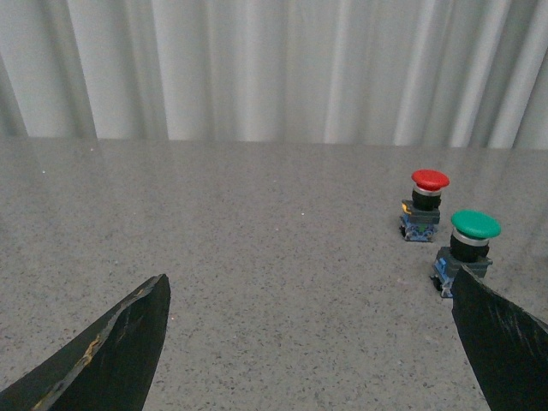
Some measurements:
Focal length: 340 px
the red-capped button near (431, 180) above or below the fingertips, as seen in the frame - above
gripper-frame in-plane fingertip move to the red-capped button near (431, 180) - 15.6 centimeters to the right, 8.1 centimeters down
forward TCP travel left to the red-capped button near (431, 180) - 24.7 centimeters
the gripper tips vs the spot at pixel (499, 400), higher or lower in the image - higher
